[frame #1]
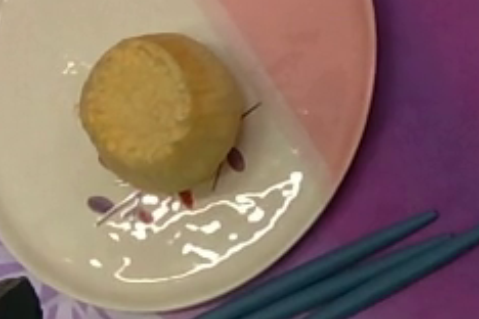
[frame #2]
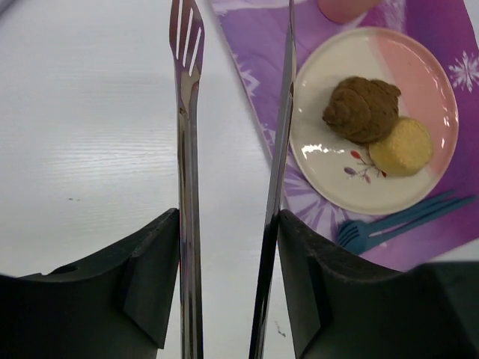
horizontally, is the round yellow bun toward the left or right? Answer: right
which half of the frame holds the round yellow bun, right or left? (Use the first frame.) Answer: left
